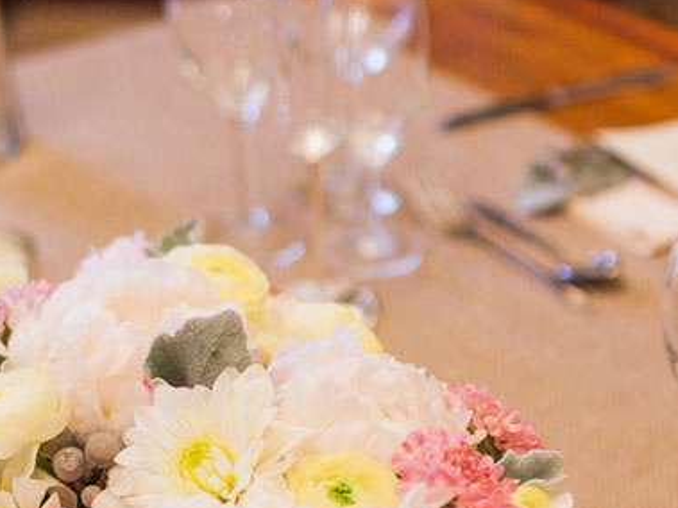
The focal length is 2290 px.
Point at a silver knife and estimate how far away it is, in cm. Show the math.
Position in the image: (562, 95)
Edge pixels: (440, 124), (673, 72)
Apparent size = sqrt((673 - 440)^2 + (124 - 72)^2) = 239 px
True size: about 14.5 cm
Distance = focal length * true size / apparent size = 2290 * 14.5 / 239 = 138.9 cm
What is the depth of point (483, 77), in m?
1.442
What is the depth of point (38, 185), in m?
1.339
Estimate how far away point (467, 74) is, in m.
1.448
